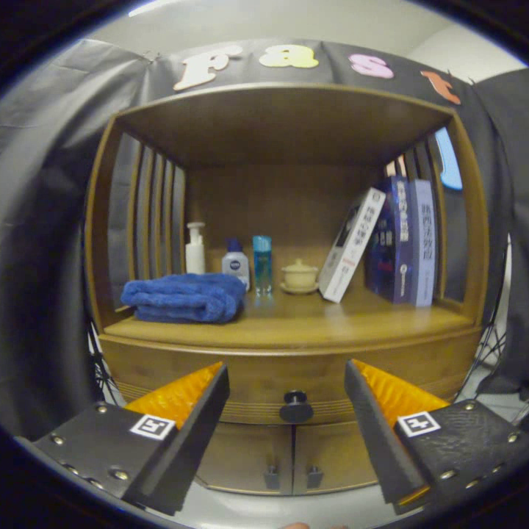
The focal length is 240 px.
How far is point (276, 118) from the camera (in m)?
0.327
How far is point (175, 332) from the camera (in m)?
0.281
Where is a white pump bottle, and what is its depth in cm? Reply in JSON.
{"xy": [194, 250], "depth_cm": 50.3}
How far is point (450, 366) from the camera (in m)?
0.262
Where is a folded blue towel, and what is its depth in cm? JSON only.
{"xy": [185, 297], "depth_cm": 30.2}
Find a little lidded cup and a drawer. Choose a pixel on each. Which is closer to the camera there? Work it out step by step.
Little lidded cup: pixel (300, 275), depth ≈ 49.0 cm
Drawer: pixel (291, 382), depth ≈ 25.2 cm
Compare the depths: 25.2 < 49.0
Closer to the camera: drawer
